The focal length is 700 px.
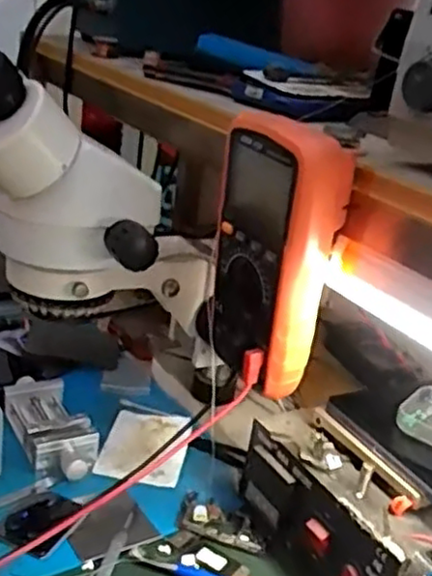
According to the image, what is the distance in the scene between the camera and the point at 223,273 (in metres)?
0.50

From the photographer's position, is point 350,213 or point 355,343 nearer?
point 350,213

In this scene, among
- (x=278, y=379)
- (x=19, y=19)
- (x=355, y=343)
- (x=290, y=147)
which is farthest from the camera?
(x=19, y=19)

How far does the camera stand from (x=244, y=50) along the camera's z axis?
0.71 metres

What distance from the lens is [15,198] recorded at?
1.629 feet

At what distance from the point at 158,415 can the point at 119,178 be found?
10.23 inches

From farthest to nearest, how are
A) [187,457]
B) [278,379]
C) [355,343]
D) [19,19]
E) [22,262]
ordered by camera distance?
[19,19]
[355,343]
[187,457]
[22,262]
[278,379]

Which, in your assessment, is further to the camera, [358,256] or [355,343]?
[355,343]

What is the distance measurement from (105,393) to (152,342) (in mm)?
123

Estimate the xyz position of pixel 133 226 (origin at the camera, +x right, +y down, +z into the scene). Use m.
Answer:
(-0.060, -0.044, 0.515)

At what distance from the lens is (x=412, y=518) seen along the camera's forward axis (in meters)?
0.46

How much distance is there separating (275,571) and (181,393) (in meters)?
0.24

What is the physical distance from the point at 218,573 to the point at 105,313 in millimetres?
425

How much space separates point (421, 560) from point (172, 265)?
292mm

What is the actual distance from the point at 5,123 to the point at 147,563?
322 millimetres

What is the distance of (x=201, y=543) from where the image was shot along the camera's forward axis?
1.714 feet

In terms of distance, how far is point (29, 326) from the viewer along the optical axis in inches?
31.07

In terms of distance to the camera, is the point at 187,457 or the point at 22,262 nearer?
the point at 22,262

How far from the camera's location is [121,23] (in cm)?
79.1

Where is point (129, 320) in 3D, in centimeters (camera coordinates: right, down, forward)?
(-10.8, 4.1, 87.0)

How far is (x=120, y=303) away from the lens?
87.5cm

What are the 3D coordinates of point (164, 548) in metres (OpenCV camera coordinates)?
(-0.038, 0.196, 0.513)

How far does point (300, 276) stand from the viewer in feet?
1.48
